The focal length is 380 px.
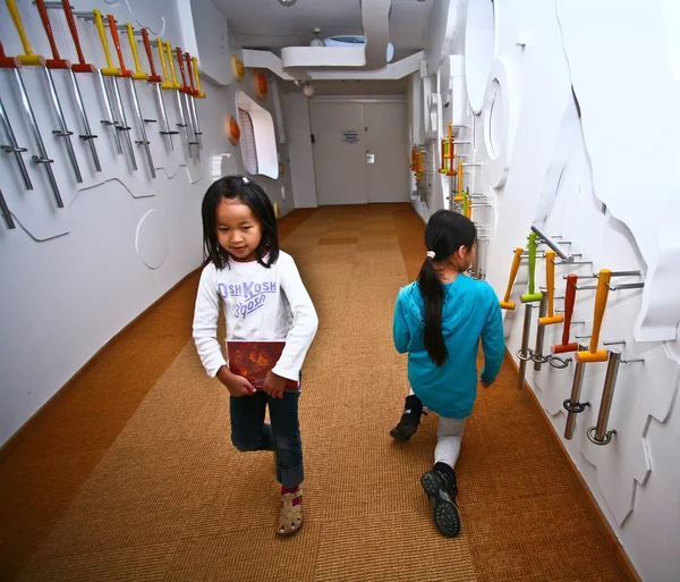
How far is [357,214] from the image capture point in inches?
263

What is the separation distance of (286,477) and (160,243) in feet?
7.83

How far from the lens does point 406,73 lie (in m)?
5.35

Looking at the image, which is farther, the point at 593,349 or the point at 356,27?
the point at 356,27

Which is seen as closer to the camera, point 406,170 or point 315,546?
point 315,546

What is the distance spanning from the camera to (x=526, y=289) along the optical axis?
163cm

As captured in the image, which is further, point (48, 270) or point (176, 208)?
point (176, 208)

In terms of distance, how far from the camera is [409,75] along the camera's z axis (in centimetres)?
588

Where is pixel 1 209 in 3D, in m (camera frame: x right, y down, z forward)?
(-1.41, -0.34, 1.58)

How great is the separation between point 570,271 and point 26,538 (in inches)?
74.4

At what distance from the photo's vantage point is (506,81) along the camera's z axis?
1563 millimetres

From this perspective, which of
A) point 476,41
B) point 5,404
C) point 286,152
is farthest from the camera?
point 286,152

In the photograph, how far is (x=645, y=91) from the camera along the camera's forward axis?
745 mm

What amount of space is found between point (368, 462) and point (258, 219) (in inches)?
37.4

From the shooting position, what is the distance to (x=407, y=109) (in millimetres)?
6875

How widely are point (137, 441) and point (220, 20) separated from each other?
13.9ft

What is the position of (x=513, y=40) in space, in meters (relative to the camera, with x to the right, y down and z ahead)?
(0.70, -1.01, 1.53)

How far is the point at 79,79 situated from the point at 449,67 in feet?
7.92

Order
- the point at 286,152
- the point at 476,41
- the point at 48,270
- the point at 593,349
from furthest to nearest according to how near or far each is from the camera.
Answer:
the point at 286,152, the point at 476,41, the point at 48,270, the point at 593,349

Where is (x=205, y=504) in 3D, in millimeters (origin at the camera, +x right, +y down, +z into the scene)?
(-443, 702, 1250)

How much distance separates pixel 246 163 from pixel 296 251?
1971mm

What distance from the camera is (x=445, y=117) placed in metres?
3.25

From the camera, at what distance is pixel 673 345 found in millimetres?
770
